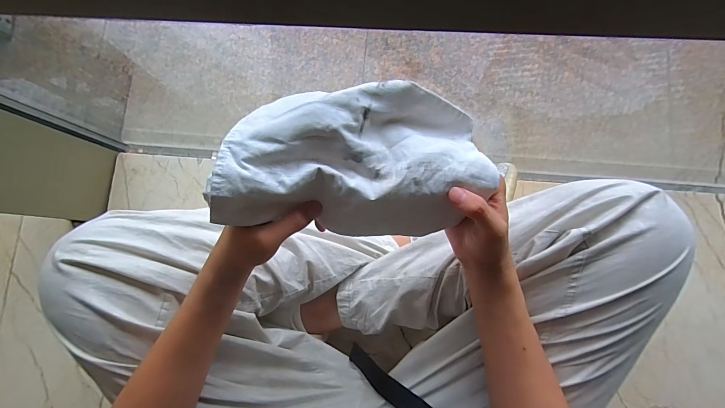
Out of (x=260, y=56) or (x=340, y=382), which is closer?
(x=340, y=382)

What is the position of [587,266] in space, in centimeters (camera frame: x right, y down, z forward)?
(24.0, 6.6, 36.1)

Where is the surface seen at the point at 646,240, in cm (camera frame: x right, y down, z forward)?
(28.7, 3.7, 34.3)

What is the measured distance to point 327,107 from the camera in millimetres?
276

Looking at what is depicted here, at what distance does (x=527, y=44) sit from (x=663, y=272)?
80.0 cm

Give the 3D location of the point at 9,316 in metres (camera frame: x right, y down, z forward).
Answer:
(-0.674, 0.214, 0.632)

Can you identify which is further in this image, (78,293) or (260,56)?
(260,56)

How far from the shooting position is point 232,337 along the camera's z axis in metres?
0.412

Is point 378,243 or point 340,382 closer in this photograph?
point 340,382

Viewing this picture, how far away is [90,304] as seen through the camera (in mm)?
347

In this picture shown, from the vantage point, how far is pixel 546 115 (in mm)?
904

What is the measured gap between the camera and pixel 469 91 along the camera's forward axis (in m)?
0.926

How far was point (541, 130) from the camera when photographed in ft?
2.941

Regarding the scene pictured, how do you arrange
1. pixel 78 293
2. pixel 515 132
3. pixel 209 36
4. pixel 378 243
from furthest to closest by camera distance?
1. pixel 209 36
2. pixel 515 132
3. pixel 378 243
4. pixel 78 293

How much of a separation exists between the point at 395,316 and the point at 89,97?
1.180 metres

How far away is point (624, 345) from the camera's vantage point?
361mm

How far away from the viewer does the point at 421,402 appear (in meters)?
0.398

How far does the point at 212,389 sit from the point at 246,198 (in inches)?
10.37

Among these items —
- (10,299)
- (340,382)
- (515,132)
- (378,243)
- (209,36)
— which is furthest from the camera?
(209,36)

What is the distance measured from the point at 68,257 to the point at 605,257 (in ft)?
1.866

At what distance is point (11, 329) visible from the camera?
626mm

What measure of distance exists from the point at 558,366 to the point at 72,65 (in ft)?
4.775

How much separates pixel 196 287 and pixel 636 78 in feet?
3.798
